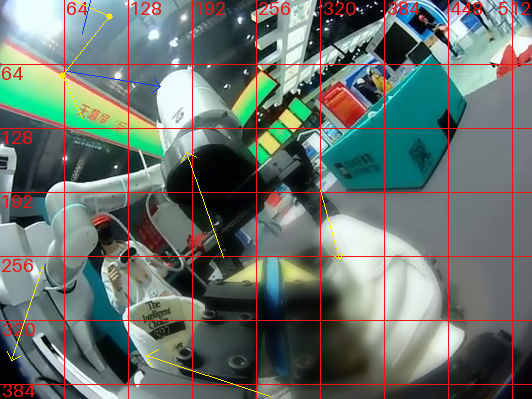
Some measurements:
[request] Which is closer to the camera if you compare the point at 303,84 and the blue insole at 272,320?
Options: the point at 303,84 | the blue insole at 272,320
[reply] the blue insole at 272,320
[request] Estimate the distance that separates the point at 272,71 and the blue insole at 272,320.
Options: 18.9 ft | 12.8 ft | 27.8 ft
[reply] 27.8 ft
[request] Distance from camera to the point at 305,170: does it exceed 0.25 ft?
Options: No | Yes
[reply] Yes
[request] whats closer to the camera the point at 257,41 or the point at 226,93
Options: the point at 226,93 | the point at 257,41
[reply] the point at 257,41
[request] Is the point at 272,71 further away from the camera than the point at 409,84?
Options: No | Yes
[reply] Yes
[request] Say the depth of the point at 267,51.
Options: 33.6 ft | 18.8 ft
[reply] 18.8 ft
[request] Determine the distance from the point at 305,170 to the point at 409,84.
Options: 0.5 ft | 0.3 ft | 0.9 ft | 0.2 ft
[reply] 0.9 ft
